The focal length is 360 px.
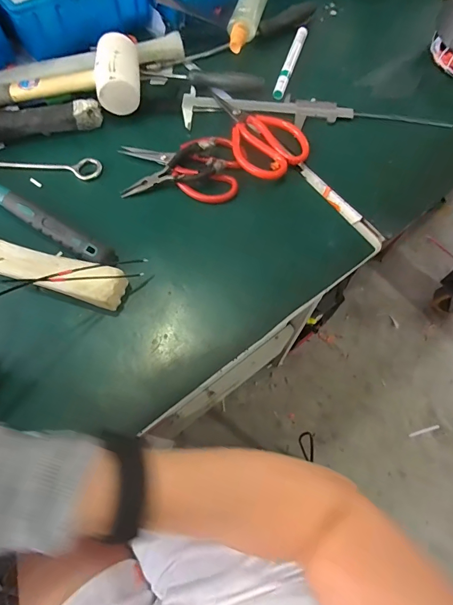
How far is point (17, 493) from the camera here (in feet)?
0.56

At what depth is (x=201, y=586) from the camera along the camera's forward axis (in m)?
0.42

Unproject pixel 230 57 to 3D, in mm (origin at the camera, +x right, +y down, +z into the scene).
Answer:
(6, -358, 534)

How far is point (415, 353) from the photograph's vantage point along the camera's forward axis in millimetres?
1117

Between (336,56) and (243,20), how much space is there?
149mm

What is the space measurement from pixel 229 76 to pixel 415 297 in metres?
0.94

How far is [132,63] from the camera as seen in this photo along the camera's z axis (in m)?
0.47

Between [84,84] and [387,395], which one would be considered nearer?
[84,84]

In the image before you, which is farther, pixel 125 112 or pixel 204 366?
pixel 125 112

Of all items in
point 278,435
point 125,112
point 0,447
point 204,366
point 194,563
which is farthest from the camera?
point 278,435

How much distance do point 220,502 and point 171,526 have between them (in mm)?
32

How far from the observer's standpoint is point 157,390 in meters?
0.37

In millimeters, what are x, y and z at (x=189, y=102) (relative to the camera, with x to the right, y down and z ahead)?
(-49, -270, 493)

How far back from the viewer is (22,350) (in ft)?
1.24

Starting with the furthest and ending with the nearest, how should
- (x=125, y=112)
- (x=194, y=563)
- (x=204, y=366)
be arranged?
1. (x=125, y=112)
2. (x=194, y=563)
3. (x=204, y=366)

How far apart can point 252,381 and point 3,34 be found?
0.91 m

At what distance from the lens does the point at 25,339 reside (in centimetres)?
38.3

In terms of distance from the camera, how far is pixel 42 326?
1.270ft

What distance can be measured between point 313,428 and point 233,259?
2.490 feet

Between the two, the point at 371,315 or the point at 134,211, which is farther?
the point at 371,315

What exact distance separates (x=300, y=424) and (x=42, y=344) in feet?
2.74

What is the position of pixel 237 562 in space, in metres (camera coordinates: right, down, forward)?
(0.013, 0.298, 0.419)

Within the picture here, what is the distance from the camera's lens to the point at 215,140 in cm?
45.5
